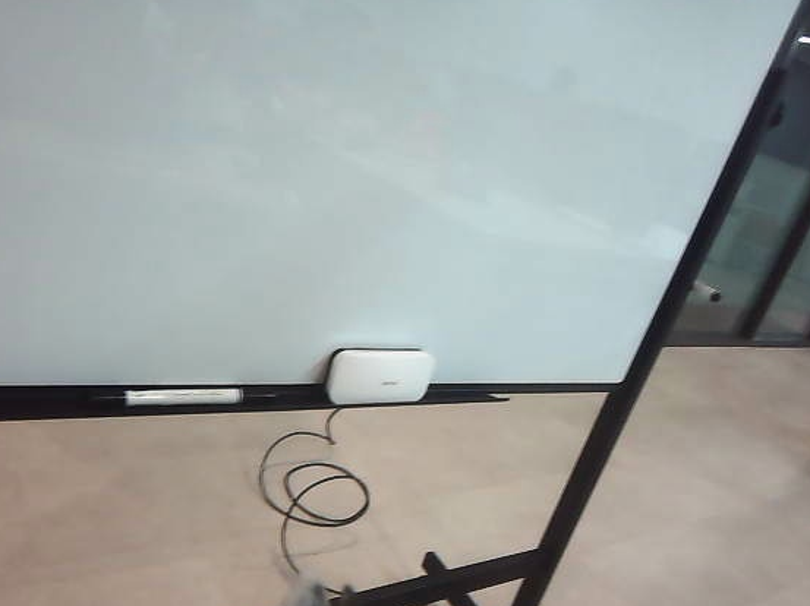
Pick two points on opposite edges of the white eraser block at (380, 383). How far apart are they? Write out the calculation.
Real size ~ 6.2 cm
Edge pixels: (380, 350), (380, 403)
Size in the image = 403 - 350 = 53 px
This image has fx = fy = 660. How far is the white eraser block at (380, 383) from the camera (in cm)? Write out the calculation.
Distance = focal length * real size / size in the image = 660 * 6.2 / 53 = 77.2 cm
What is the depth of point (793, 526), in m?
2.31
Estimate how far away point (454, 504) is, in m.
1.85
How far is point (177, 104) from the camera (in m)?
0.52
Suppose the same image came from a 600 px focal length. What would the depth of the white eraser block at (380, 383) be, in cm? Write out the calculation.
Distance = focal length * real size / size in the image = 600 * 6.2 / 53 = 70.2 cm
